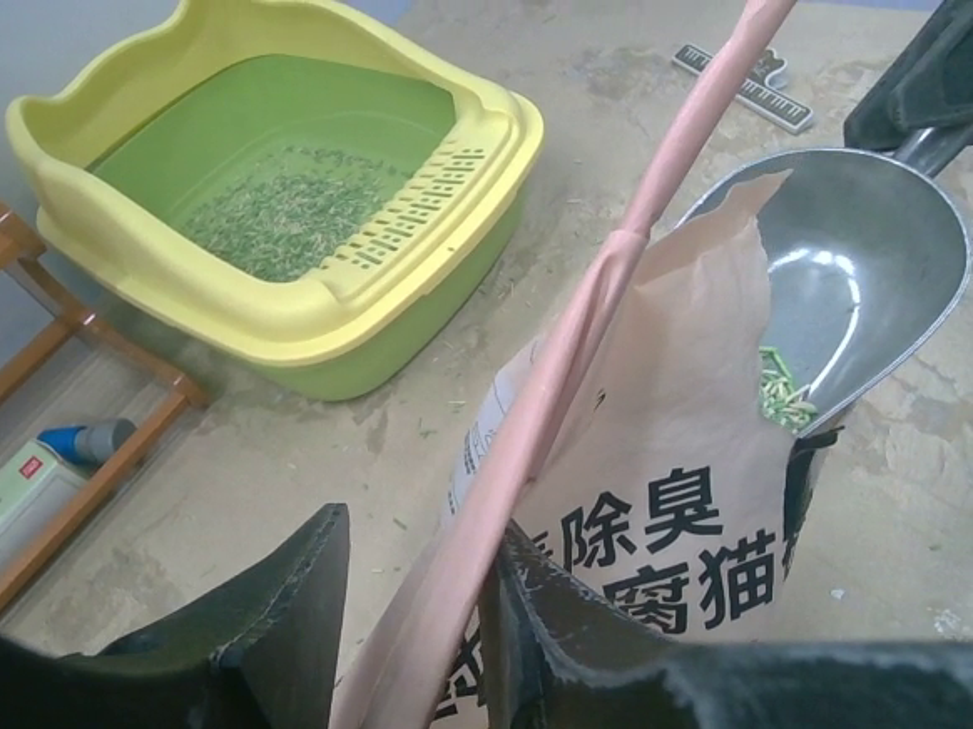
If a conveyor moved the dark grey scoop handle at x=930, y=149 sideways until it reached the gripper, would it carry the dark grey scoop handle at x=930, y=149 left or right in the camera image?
left
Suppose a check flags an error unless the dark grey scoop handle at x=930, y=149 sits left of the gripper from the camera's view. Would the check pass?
no
